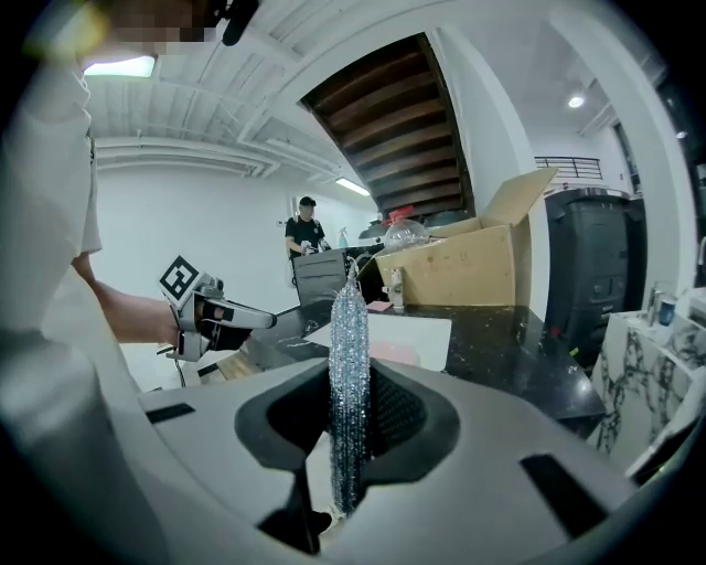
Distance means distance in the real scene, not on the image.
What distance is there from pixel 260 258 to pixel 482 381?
8.687 ft

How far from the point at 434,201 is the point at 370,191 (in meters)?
0.962

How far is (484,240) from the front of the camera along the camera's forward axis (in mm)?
470

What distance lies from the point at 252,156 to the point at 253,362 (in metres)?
2.341

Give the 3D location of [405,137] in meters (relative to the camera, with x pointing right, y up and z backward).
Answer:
(0.575, 1.562, -1.480)

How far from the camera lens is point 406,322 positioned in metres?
0.560

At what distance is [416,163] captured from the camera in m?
1.699

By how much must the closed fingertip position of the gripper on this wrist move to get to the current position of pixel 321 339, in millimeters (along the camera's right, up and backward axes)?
(-92, -136, -388)

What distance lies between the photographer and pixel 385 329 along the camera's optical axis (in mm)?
534

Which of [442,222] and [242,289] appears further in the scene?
[242,289]

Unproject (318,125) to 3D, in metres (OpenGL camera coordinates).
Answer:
(-0.388, 1.688, -1.436)

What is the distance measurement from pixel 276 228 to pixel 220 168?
3.957ft

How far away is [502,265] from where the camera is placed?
460mm

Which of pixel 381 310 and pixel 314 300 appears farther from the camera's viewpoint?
pixel 314 300

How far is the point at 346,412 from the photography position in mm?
76

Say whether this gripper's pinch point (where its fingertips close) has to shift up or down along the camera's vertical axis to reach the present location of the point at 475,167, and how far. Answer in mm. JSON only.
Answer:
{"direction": "up", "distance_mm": 1230}

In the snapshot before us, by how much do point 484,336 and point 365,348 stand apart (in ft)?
1.475

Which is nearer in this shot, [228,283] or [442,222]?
[442,222]

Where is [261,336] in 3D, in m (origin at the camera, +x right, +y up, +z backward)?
(-0.333, -0.210, -0.546)

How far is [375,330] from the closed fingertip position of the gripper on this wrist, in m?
0.455

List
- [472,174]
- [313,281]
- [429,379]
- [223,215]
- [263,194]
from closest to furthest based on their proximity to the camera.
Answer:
1. [429,379]
2. [313,281]
3. [472,174]
4. [223,215]
5. [263,194]

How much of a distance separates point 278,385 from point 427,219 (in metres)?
1.828

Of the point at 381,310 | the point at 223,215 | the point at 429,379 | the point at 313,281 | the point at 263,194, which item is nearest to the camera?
the point at 429,379

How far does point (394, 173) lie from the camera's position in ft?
6.259

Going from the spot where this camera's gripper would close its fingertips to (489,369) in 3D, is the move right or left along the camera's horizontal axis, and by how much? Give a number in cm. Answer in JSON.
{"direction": "right", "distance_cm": 27.2}

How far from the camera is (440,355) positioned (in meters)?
0.339

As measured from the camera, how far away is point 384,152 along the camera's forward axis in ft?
5.480
